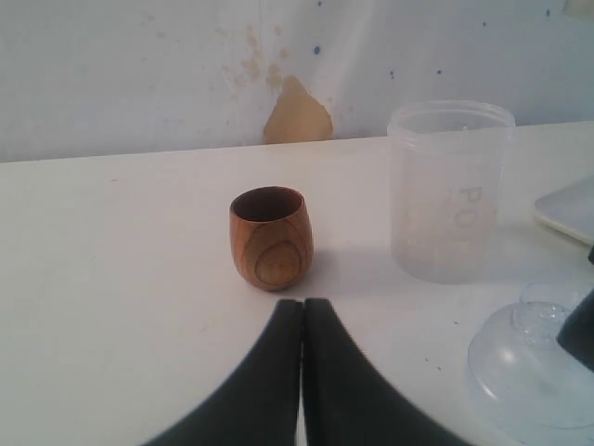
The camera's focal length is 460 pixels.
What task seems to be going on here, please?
Possibly handling items on a table
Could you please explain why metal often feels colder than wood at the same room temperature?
Metal conducts heat away from your skin faster than wood does, so it feels colder.
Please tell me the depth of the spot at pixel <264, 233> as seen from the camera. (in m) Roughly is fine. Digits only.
0.37
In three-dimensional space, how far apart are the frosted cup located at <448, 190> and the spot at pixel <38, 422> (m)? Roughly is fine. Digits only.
0.34
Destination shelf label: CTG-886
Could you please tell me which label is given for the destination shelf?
The destination shelf label is CTG-886.
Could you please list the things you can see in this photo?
A wooden cup, a frosted translucent container, a clear domed object with a knob, part of a pale flat object and dark gripper parts are in view on or around a pale table by a stained wall.
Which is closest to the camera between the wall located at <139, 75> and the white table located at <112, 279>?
white table
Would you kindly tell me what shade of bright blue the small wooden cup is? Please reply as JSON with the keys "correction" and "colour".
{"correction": "The wooden cup is not blue.", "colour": "reddish brown"}
